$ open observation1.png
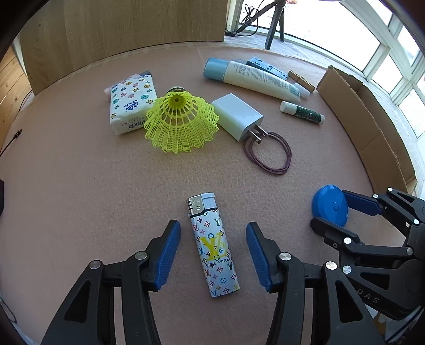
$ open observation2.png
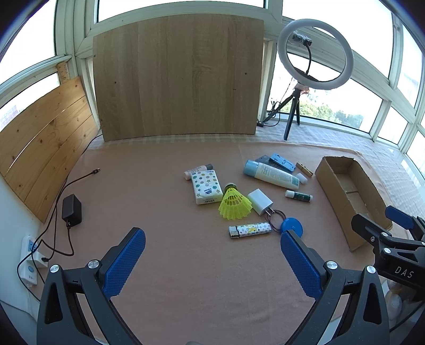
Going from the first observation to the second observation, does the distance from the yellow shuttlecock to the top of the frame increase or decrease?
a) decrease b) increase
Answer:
b) increase
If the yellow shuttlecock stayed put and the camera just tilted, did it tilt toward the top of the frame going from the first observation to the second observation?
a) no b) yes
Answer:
b) yes
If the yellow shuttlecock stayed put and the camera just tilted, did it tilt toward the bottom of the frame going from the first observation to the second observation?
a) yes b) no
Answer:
b) no
